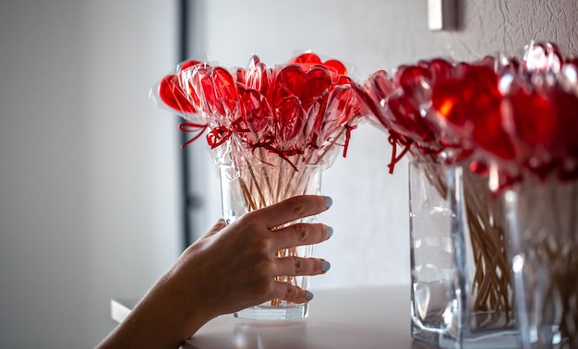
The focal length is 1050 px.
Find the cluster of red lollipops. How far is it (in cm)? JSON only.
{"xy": [266, 109], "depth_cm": 93.7}
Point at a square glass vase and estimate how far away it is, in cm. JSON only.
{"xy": [265, 194], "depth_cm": 97.6}
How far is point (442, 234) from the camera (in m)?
0.840
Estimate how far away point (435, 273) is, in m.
0.846
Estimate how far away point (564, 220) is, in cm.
69.9
